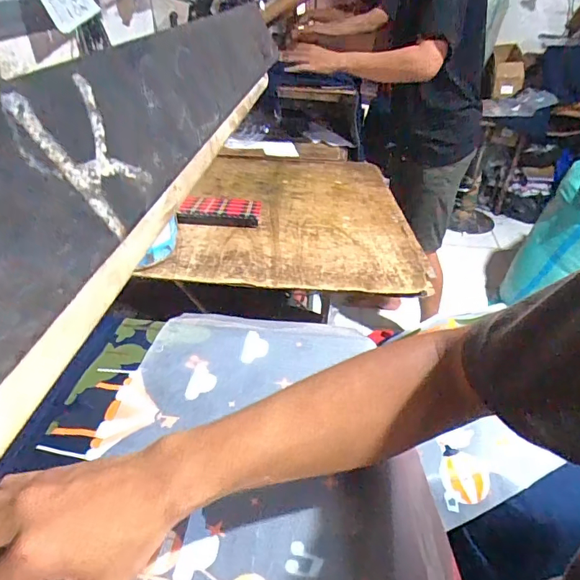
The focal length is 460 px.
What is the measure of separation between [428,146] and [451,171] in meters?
0.158

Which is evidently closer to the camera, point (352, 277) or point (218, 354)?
point (218, 354)

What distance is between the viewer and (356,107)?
1430mm

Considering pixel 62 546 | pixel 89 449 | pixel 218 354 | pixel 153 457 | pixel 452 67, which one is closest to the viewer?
pixel 62 546

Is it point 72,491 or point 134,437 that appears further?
point 134,437

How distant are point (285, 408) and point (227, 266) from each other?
41.7 cm

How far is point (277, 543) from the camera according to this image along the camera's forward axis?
0.317 meters

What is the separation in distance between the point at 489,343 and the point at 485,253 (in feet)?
8.772

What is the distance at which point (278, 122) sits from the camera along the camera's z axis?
4.538 feet

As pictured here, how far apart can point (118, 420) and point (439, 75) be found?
1471 mm

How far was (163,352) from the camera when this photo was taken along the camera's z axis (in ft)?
1.537

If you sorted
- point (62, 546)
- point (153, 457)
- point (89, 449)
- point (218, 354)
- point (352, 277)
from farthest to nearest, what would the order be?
point (352, 277)
point (218, 354)
point (89, 449)
point (153, 457)
point (62, 546)

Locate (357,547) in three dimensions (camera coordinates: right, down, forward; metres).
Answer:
(0.047, 0.180, 0.318)

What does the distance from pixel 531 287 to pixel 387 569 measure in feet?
6.690

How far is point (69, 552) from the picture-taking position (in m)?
0.245

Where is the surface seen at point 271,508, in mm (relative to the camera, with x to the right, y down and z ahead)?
(-13, 160, 333)

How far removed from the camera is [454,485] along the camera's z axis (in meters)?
0.594

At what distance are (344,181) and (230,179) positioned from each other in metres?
0.303

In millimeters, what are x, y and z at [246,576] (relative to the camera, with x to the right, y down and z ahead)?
(-28, 189, 300)

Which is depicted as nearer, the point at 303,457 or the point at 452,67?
the point at 303,457

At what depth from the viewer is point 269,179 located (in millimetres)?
1155

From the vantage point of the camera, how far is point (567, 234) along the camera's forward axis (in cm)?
195.2

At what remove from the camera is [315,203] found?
100.4cm
